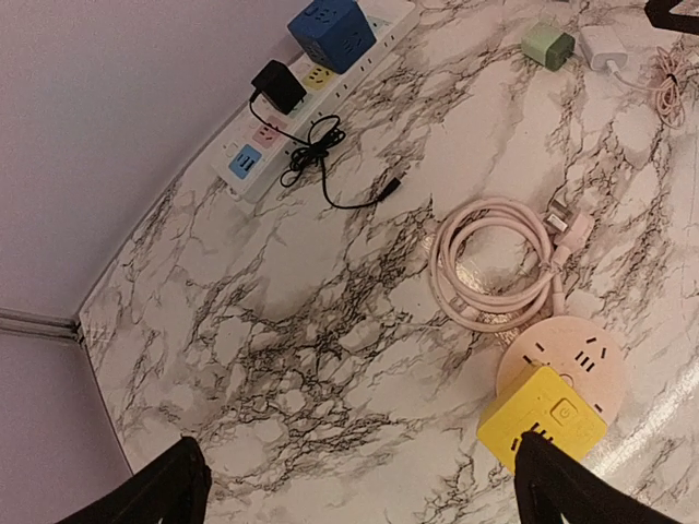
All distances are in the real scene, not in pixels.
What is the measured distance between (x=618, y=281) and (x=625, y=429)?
0.400 ft

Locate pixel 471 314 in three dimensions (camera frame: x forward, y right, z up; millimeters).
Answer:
(291, 94, -37)

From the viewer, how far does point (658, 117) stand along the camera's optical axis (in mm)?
256

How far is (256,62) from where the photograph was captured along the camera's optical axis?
1.404ft

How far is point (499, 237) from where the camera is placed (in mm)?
295

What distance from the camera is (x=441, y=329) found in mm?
297

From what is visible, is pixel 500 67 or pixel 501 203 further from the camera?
pixel 500 67

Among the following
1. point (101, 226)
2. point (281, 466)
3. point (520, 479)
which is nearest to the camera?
point (520, 479)

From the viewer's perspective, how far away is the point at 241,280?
0.380m

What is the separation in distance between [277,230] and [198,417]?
22.7 cm

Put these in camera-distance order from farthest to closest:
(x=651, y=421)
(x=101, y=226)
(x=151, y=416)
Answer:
(x=101, y=226), (x=151, y=416), (x=651, y=421)

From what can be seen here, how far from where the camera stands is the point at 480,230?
0.993 feet

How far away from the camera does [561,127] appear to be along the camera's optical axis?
0.292 meters

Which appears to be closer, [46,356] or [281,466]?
[281,466]

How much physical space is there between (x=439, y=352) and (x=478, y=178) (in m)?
0.156

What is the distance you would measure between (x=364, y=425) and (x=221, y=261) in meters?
0.235

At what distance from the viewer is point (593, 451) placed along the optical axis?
229 mm

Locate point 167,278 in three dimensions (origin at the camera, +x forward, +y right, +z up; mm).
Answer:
(425, -238, -12)

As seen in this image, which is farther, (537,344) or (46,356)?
(46,356)

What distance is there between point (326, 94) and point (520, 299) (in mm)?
279

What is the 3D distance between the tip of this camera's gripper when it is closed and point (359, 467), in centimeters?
23.5

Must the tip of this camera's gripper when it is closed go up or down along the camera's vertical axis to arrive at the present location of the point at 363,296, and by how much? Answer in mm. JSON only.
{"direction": "up", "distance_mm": 29}

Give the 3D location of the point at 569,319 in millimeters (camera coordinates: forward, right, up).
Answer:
(236, 155, -36)

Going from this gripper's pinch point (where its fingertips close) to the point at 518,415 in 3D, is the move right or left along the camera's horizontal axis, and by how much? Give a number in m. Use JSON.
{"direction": "right", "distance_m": 0.091}

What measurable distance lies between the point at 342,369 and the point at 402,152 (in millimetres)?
212

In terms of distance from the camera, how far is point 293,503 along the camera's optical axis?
1.008 feet

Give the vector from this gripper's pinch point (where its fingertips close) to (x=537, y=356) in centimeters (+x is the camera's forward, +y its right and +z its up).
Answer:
(14.6, 12.9, -0.9)
